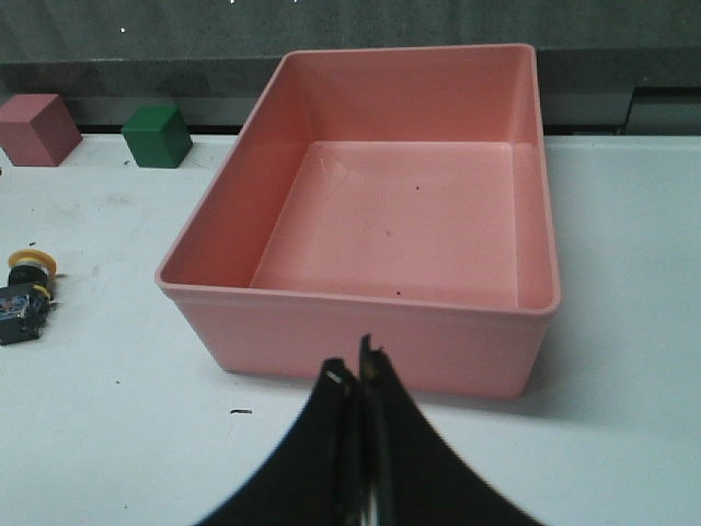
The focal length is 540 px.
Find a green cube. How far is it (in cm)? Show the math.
Location: (157, 136)
Endpoints: (145, 106), (168, 167)
Size in pixels = √((168 - 145)² + (167 - 106)²) = 65 px
Real size ≈ 7.2 cm
Depth = focal length · real size / size in pixels = 540 · 7.2 / 65 = 59.8 cm
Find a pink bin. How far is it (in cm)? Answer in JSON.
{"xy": [376, 203], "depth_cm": 51.9}
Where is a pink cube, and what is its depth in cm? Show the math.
Location: (39, 134)
Endpoints: (41, 94), (41, 166)
Size in pixels = 166 - 94 = 72 px
Real size ≈ 8.2 cm
Depth = focal length · real size / size in pixels = 540 · 8.2 / 72 = 61.5 cm
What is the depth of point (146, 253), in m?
0.513
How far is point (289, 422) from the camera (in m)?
0.368
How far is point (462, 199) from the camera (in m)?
0.508
